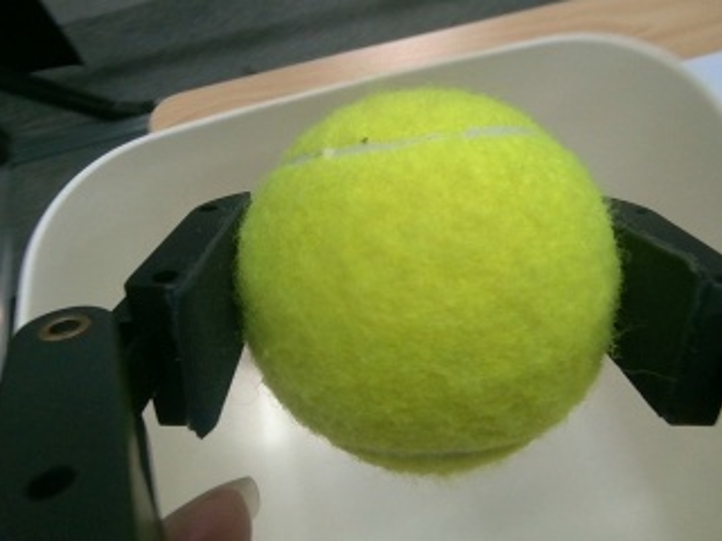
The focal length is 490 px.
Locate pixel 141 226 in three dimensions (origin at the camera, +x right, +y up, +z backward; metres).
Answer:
(-0.068, 0.014, -0.155)

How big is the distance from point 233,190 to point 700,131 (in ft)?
0.45

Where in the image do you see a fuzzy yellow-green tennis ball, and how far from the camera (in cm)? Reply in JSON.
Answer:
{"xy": [427, 276], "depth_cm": 6.7}

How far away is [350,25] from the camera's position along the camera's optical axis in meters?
1.32

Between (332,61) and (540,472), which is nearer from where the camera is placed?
(540,472)

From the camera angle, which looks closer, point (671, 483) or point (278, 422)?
point (671, 483)

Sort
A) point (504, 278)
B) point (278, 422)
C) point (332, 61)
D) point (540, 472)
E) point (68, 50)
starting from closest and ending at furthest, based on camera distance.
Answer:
point (504, 278) → point (540, 472) → point (278, 422) → point (332, 61) → point (68, 50)

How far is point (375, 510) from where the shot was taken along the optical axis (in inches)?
8.72

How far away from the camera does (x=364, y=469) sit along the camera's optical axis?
9.00 inches

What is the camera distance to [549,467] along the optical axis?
220 millimetres

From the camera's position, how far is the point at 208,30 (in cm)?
135.2

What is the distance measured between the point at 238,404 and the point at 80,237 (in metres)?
0.13

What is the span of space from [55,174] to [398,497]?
4.199 feet

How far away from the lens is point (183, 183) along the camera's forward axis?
151 mm

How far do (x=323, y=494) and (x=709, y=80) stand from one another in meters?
0.34

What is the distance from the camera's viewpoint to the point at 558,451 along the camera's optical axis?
222 millimetres

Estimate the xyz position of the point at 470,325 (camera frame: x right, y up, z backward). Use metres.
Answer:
(0.015, -0.008, -0.066)

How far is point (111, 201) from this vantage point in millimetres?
142
